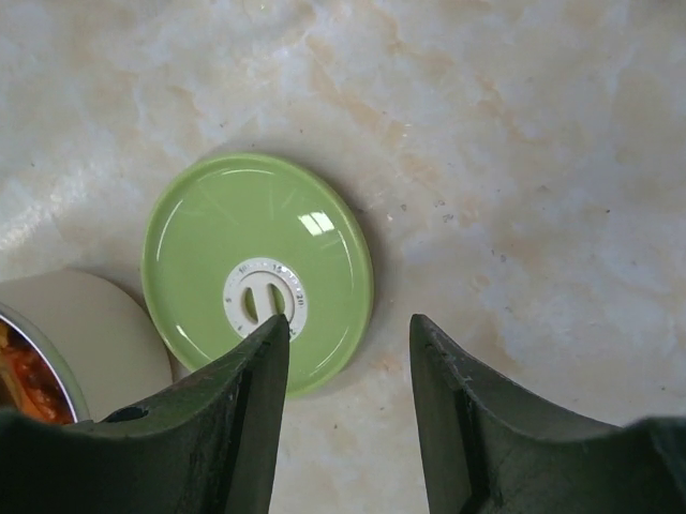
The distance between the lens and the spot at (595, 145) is 17.2 centimeters.
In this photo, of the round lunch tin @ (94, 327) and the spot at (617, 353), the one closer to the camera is the spot at (617, 353).
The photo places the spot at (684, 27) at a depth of 15.7 centimeters.
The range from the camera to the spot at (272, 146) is 21.2 centimeters.
